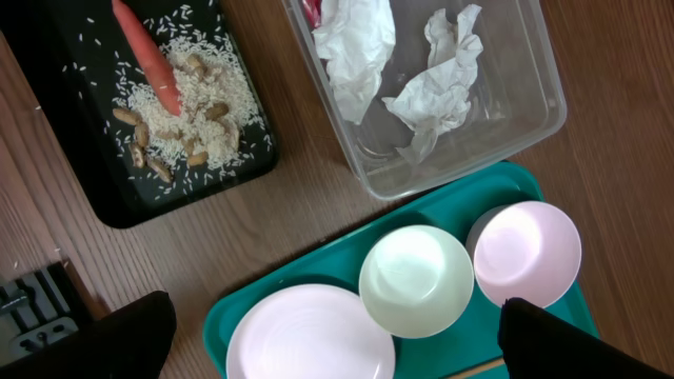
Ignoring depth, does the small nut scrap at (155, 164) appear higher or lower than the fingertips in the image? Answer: higher
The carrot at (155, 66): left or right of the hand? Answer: left
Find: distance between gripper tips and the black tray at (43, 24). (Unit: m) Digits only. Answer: 0.417
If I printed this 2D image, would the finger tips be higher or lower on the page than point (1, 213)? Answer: lower
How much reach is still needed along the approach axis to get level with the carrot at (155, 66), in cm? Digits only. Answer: 26.9
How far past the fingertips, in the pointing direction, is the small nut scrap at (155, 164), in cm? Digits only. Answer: 25.5
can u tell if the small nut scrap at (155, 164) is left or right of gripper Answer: left
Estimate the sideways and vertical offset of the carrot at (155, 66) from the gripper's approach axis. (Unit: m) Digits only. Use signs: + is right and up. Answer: -0.174, 0.036
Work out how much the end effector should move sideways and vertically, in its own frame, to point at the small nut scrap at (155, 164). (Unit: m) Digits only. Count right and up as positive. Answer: -0.189, -0.058
